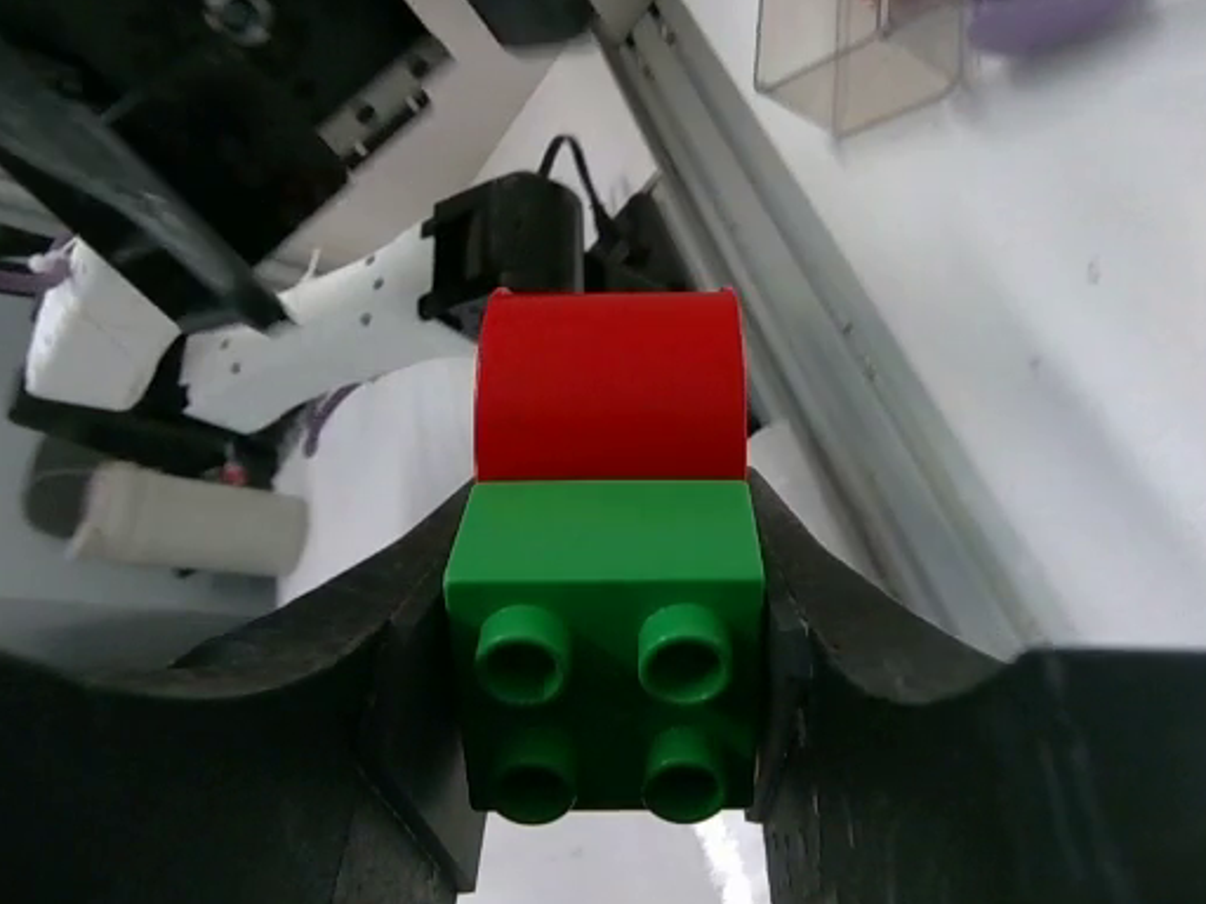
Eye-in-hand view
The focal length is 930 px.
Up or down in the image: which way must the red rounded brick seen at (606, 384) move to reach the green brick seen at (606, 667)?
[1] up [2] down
[2] down
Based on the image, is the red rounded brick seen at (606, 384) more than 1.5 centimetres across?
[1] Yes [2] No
[1] Yes
